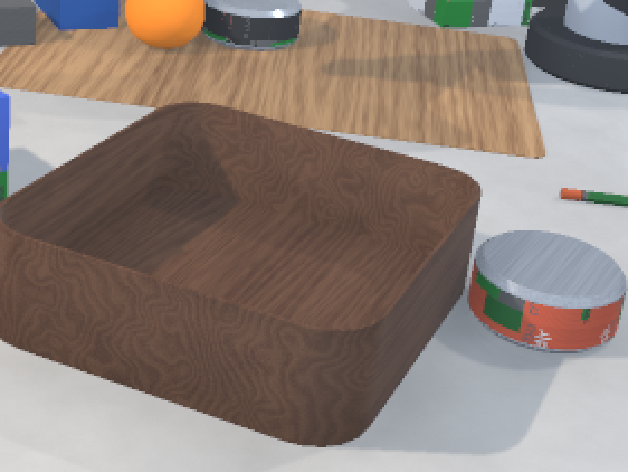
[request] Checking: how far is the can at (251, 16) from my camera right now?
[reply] 42.5in
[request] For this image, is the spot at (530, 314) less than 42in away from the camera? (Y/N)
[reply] Y
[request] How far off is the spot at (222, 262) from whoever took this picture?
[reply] 29.8in
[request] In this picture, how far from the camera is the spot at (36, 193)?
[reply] 27.2in
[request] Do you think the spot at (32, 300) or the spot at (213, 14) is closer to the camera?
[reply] the spot at (32, 300)
